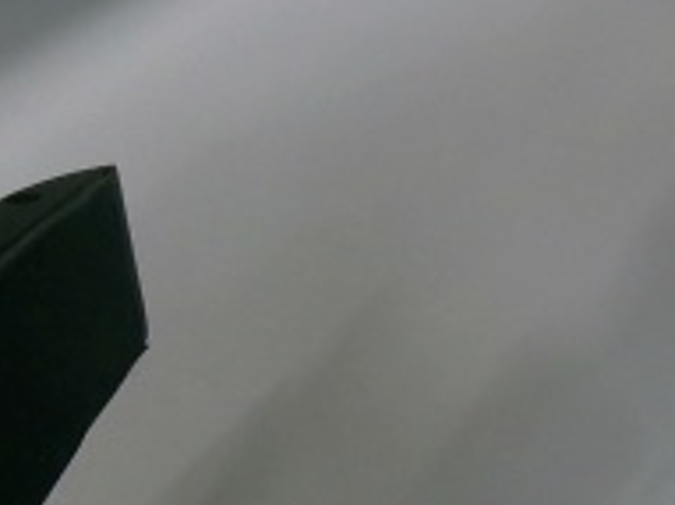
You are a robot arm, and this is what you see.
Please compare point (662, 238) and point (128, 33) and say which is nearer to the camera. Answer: point (662, 238)
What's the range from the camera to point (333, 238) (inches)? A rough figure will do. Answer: about 6 inches
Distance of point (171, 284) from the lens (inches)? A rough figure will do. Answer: about 6 inches
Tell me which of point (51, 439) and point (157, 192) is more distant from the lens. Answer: point (157, 192)
